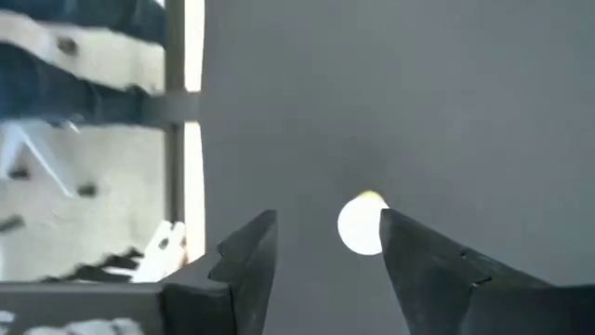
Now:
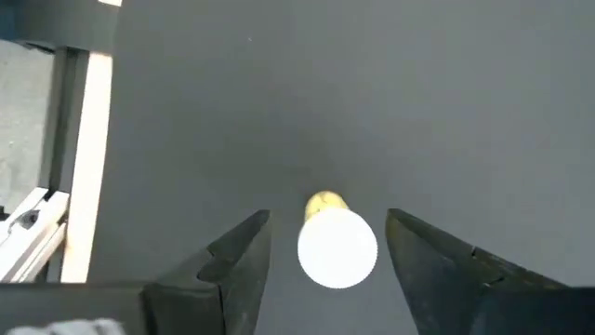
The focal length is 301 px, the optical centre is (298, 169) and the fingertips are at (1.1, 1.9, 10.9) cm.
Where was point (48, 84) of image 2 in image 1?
[163, 152]
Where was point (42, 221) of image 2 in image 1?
[171, 245]
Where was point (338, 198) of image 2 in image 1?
[377, 197]
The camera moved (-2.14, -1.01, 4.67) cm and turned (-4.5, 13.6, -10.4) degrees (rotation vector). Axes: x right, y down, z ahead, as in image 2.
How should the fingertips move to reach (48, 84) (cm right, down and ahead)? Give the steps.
Same point in image 1: (163, 152)
Lens distortion: small
Corrected for the turn = (163, 152) rotated by (4.5, -13.6, 10.4) degrees = (72, 88)
Shift in x = 72 − 48 = 24 px
Pixels from centre = 72 − 298 = -226 px
Depth = (focal length × move right − pixels from centre × move ahead) ÷ shift = (301 × (-2.14) − (-226) × 4.67) ÷ 24 = (-644.14 − (-1055.42)) ÷ 24 = 411.28 ÷ 24 = 17.1 cm
Right of the camera ≈ -14.4 cm
Down from the camera ≈ -4.8 cm
From the fingertips = (right, down, depth) − fingertips = (-14.4, -4.8, 17.1) − (1.1, 1.9, 10.9) = (-15.5, -6.7, 6.2) cm
Would the fingertips close on that exact spot? no
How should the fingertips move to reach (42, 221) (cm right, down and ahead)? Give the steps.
Same point in image 1: (171, 245)
Lens distortion: small
Corrected for the turn = (171, 245) rotated by (4.5, -13.6, 10.4) degrees = (67, 195)
Shift in y = 195 − 221 = -26 px
Pixels from centre = 195 − 169 = 26 px
Depth = (focal length × move down − pixels from centre × move ahead) ÷ shift = (301 × (-1.01) − 26 × 4.67) ÷ (-26) = (-304.01 − 121.42) ÷ (-26) = -425.43 ÷ (-26) = 16.4 cm
Right of the camera ≈ -14.2 cm
Down from the camera ≈ 2.9 cm
From the fingertips = (right, down, depth) − fingertips = (-14.2, 2.9, 16.4) − (1.1, 1.9, 10.9) = (-15.3, 1.0, 5.5) cm
Would the fingertips close on that exact spot? no
